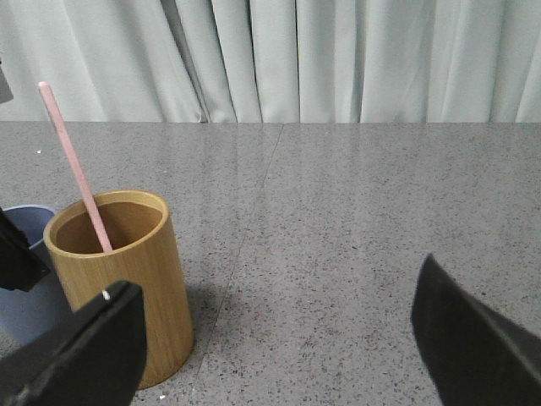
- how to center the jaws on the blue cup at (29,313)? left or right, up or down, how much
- Left: 19.0 cm / down: 13.2 cm.
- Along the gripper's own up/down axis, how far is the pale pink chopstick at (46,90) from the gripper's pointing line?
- Up: 3.4 cm.
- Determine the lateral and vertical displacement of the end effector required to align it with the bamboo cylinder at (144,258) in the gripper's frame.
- Left: 8.4 cm / down: 6.3 cm.
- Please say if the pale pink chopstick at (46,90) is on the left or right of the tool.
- Left.
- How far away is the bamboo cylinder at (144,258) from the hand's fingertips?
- 17.3 cm.
